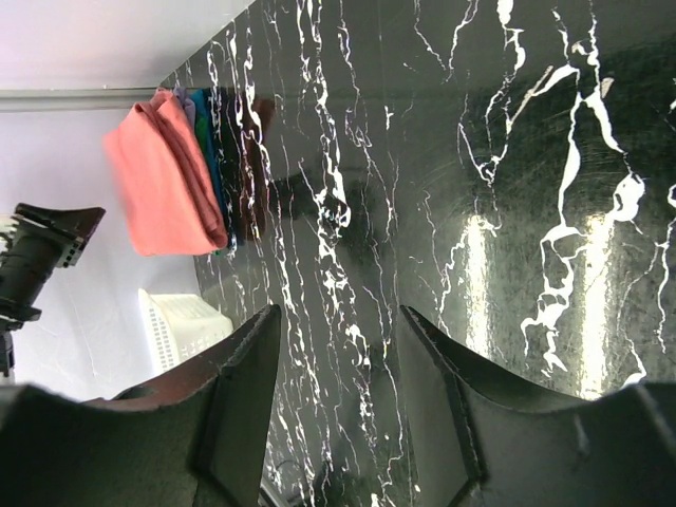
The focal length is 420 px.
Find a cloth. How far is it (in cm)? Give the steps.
Location: (174, 217)
Edge pixels: (139, 102), (184, 254)
Apparent size = sqrt((184 - 139)^2 + (254 - 102)^2) = 159 px
Physical size: about 21.7 cm
Distance from the camera = focal length * physical size / apparent size = 420 * 21.7 / 159 = 57.3 cm
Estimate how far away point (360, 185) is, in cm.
33.2
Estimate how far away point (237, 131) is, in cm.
50.6
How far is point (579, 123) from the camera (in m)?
0.189
